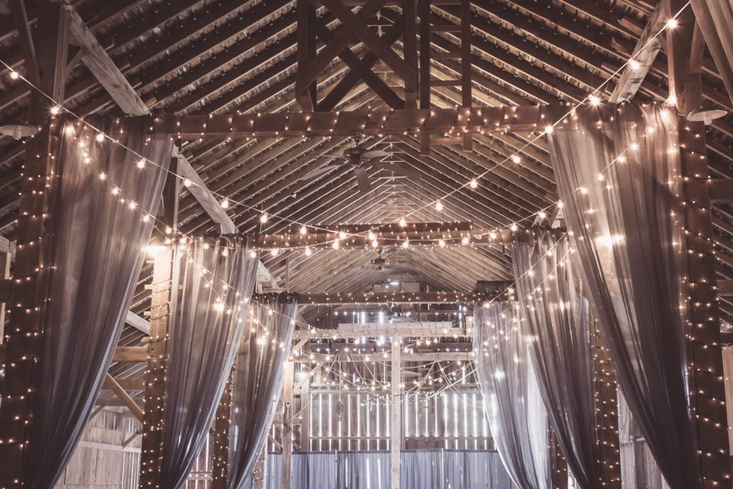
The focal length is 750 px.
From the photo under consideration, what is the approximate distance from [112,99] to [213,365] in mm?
2802

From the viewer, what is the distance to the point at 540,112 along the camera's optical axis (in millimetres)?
5277

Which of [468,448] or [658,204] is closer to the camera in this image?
[658,204]

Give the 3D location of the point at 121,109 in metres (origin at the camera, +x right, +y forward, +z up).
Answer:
(-2.39, 7.29, 1.32)

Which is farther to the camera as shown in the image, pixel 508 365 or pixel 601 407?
pixel 508 365

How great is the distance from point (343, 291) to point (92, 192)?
13451 millimetres

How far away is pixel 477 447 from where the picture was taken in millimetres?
18219

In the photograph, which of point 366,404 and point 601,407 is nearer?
point 601,407

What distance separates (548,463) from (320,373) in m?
10.8

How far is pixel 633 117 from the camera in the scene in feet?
16.5

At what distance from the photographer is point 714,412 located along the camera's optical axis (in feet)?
14.5

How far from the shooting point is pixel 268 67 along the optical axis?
8125 mm

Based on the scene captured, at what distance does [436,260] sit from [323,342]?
379cm

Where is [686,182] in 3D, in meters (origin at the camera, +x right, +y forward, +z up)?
(2.05, 4.80, 0.39)

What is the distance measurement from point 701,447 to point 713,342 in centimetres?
63

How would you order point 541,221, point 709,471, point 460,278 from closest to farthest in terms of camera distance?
point 709,471 → point 541,221 → point 460,278

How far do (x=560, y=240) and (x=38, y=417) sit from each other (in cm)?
474

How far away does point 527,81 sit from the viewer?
26.4ft

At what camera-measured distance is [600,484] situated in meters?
6.22

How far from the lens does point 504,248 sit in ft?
43.3

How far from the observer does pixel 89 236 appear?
502 cm

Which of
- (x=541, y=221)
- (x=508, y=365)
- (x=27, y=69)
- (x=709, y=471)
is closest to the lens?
(x=709, y=471)

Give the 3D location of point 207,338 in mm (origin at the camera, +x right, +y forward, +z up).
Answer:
(-1426, 6738, -843)
